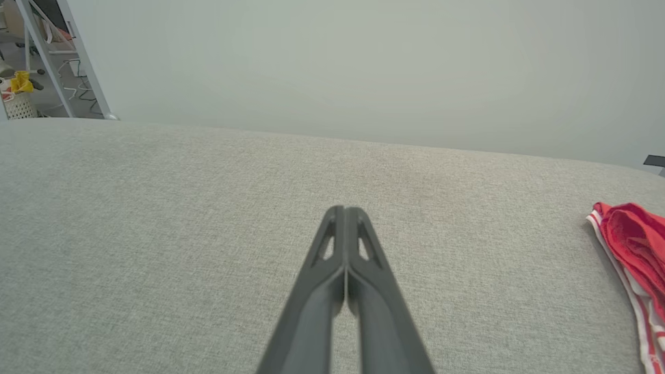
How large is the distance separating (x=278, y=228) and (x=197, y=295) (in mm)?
86

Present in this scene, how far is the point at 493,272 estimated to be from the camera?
26.5 centimetres

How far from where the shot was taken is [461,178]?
0.38m

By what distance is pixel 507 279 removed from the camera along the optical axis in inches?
10.24

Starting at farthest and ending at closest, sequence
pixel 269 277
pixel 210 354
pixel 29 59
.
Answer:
pixel 29 59 > pixel 269 277 > pixel 210 354

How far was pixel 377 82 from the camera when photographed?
2.033 feet

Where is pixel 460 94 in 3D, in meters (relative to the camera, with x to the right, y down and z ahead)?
(0.228, -0.166, 0.596)

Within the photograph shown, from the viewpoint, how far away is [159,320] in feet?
0.76

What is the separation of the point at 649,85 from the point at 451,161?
38.8 centimetres

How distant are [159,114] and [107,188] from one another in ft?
1.65

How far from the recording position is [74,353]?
21.4cm

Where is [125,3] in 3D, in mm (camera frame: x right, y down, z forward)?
(-409, -364, 644)

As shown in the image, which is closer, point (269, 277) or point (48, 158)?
point (269, 277)

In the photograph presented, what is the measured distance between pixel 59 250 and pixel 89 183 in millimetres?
103

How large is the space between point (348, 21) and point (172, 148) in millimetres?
357

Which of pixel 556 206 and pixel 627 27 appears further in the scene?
pixel 627 27

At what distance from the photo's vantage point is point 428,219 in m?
0.32

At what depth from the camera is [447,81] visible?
589 millimetres

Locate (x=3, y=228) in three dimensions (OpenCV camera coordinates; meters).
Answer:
(-0.311, 0.039, 0.305)

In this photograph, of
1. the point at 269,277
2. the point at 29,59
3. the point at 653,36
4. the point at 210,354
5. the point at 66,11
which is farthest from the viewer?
the point at 29,59

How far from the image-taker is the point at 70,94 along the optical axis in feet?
5.51

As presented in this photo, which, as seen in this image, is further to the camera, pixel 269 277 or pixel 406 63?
pixel 406 63

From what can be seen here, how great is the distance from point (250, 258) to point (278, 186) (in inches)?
4.04
